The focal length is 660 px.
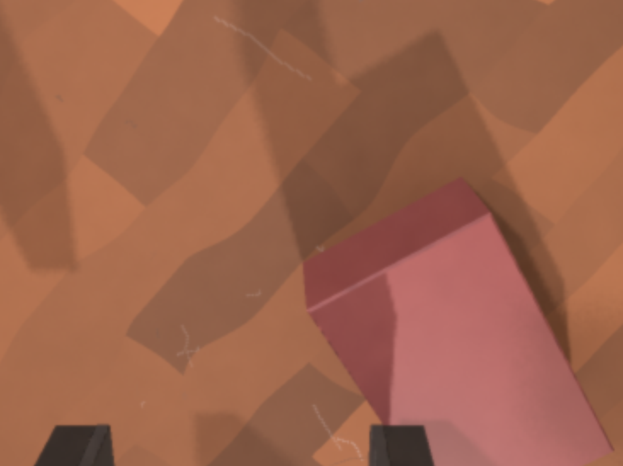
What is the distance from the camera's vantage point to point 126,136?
0.117 m

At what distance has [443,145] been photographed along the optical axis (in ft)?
0.395

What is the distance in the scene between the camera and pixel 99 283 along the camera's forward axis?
12.8 cm

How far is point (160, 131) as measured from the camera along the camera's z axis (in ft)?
0.383

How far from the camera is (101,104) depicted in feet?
0.375

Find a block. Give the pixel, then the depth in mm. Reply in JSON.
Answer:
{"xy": [455, 349], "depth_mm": 116}
